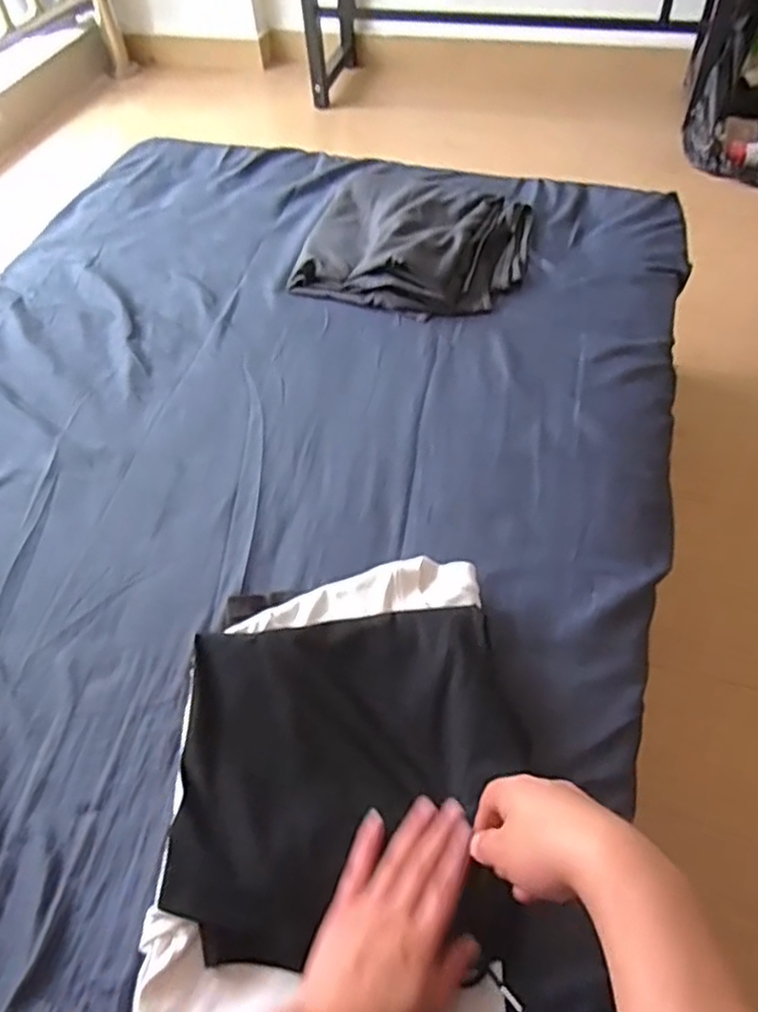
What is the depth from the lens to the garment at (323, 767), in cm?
54.0
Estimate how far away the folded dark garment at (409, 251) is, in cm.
101.3
